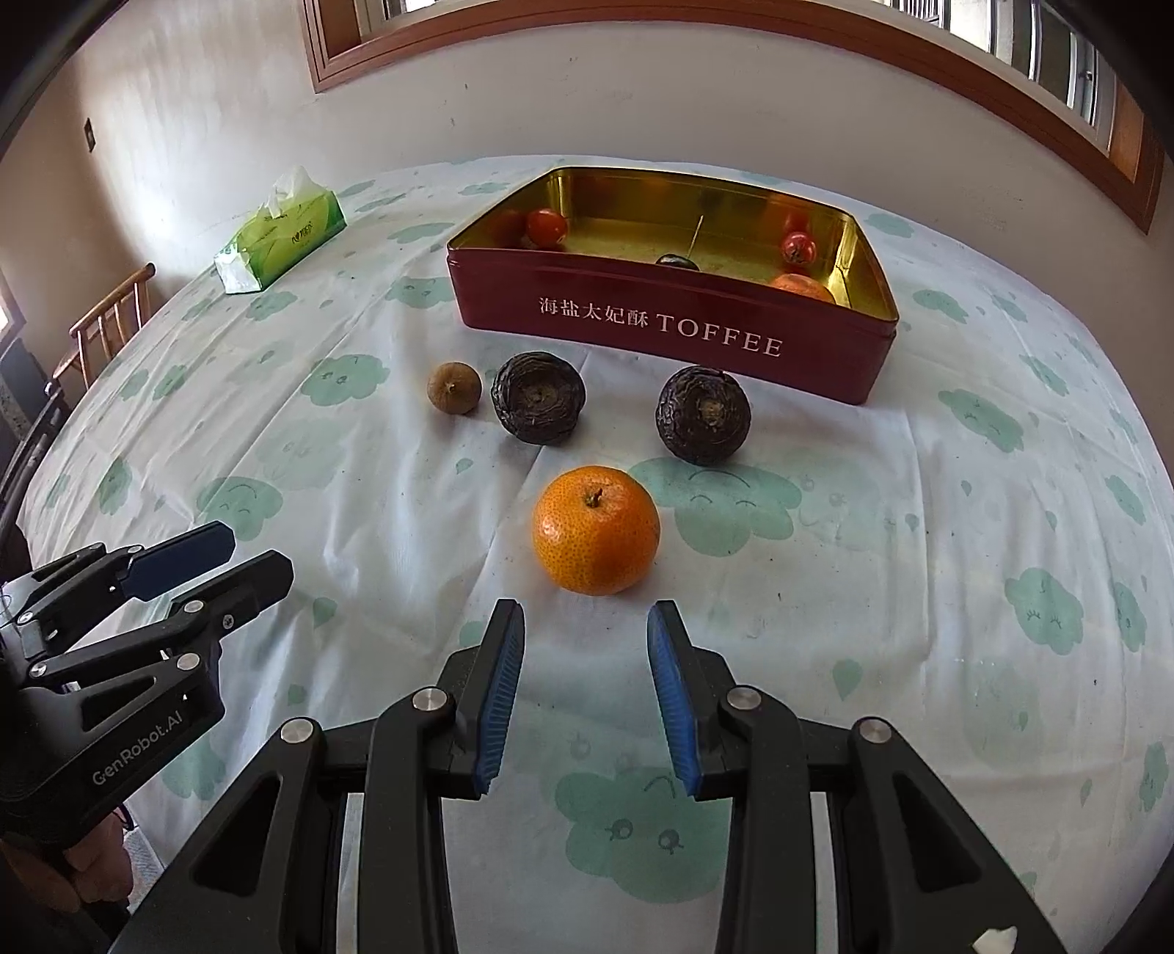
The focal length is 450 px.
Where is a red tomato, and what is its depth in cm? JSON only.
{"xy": [544, 223], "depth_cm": 27.7}
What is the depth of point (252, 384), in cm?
23.7
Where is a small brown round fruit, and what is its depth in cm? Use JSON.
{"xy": [454, 385], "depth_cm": 18.5}
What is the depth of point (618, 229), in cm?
31.4
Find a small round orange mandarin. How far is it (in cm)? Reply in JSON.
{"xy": [596, 525], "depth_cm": 13.1}
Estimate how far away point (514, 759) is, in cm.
12.0
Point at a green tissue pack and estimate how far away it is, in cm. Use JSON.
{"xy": [299, 216], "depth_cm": 33.2}
